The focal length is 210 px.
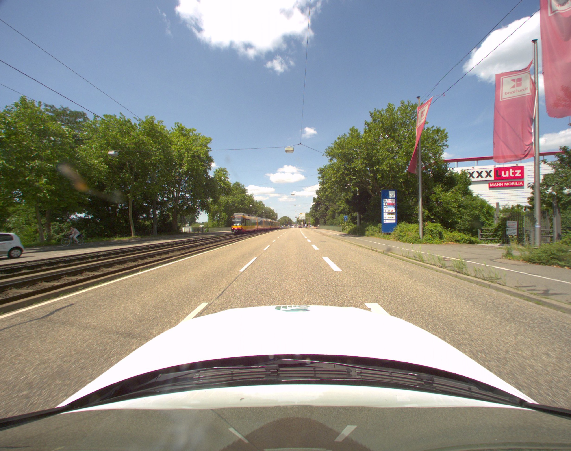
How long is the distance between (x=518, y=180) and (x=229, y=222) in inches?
4096

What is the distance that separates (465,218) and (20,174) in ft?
133

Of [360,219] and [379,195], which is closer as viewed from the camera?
[379,195]

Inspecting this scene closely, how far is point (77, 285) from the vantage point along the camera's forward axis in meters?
5.00

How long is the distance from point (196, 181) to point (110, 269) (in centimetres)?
3043

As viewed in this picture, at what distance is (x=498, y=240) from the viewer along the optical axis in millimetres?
13956

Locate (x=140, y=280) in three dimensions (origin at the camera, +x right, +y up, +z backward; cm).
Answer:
(-415, -153, -595)

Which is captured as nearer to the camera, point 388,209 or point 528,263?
point 528,263

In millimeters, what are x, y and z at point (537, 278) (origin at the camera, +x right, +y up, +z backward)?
(6063, -1298, -5228)

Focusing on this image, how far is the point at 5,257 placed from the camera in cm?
1225

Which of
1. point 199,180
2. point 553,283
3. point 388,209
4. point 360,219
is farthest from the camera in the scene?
point 199,180

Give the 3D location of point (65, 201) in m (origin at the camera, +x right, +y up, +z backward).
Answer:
(-18.92, 1.86, -18.06)

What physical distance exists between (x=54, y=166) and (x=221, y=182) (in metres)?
29.5

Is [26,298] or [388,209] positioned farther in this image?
[388,209]

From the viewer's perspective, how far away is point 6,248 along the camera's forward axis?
11.6 m

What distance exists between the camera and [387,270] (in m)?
7.01

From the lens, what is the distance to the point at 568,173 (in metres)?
9.97

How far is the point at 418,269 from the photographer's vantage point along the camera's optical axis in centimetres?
709

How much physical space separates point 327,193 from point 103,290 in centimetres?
2056

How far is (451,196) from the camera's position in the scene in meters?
21.6

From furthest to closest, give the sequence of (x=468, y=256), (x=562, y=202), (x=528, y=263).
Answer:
(x=562, y=202), (x=468, y=256), (x=528, y=263)

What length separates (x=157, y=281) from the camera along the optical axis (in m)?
5.74

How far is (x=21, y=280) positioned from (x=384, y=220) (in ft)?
76.9
